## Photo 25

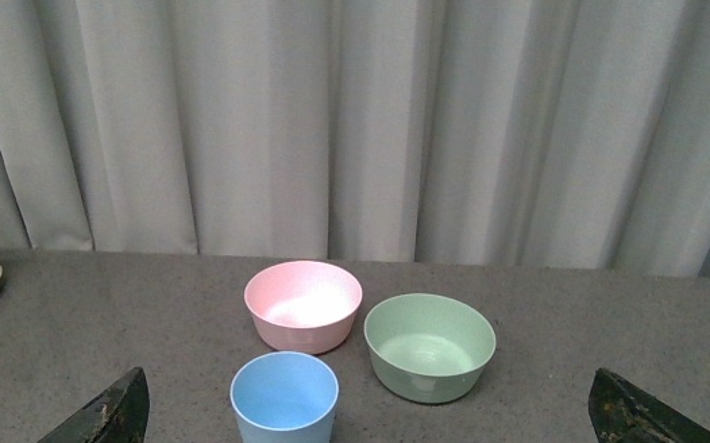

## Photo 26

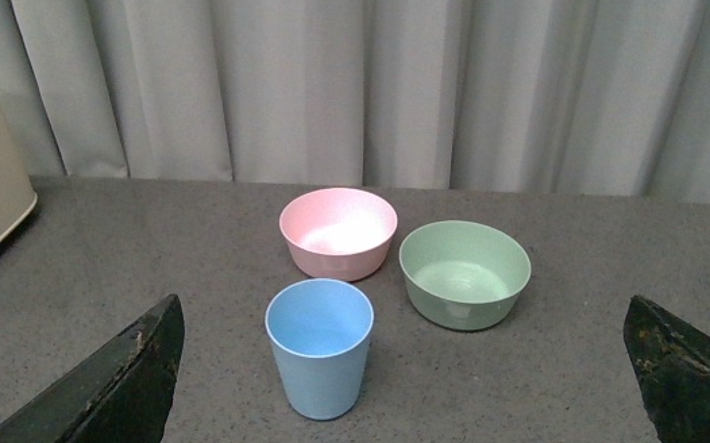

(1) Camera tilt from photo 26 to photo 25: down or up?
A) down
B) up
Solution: B) up
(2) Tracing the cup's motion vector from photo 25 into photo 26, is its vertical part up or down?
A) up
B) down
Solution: A) up
